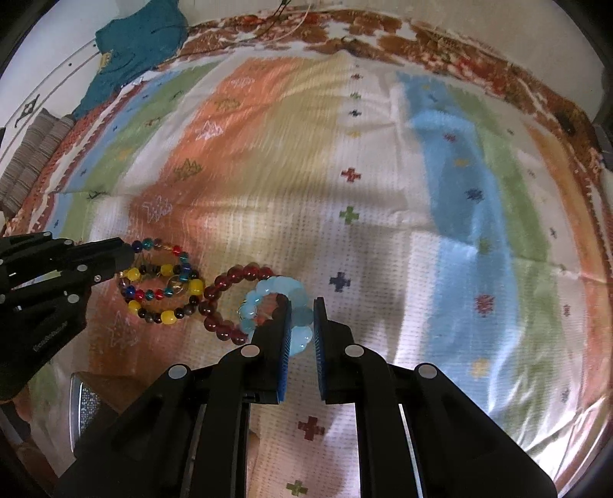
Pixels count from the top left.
- Of the two, the point at 171,345 and the point at 293,71, which one is farther back?
= point at 293,71
- how far away is the point at 256,432 from the camera in this shot
Give it in cm. Number only.
= 13.7
- How far is the point at 164,305 from where the picture was taken? Give it in cm. Number only.
= 17.9
- What distance is the point at 231,302 from the camera at? Give it in cm. Number only.
= 18.0
